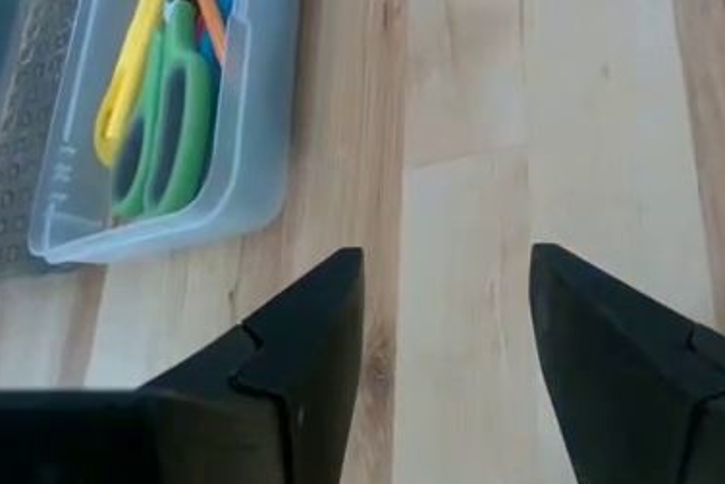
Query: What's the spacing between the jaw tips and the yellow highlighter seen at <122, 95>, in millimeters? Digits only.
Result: 239
